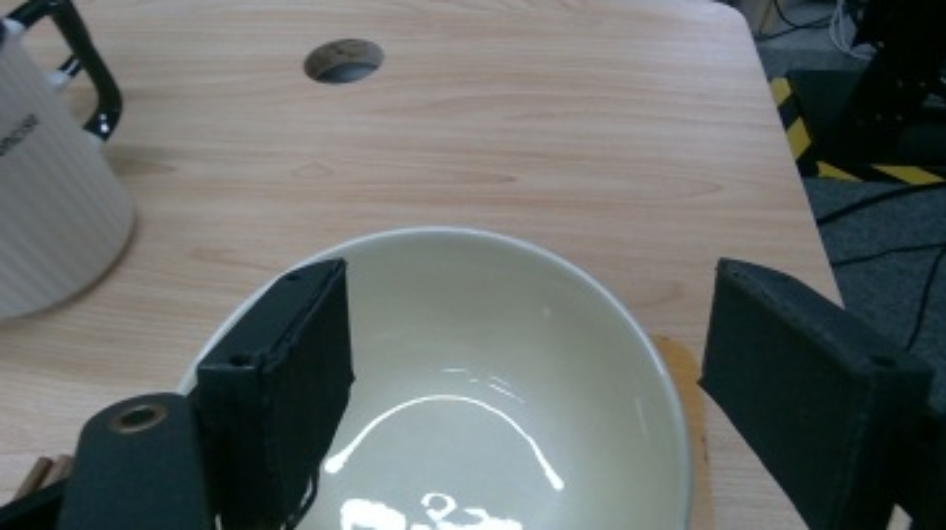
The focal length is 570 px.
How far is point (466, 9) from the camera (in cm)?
38.0
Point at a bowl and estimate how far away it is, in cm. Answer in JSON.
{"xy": [476, 388], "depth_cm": 19.1}
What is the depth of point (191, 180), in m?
0.286
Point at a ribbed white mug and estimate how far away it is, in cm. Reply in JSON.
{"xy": [9, 193], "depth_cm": 19.9}
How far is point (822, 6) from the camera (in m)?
1.484
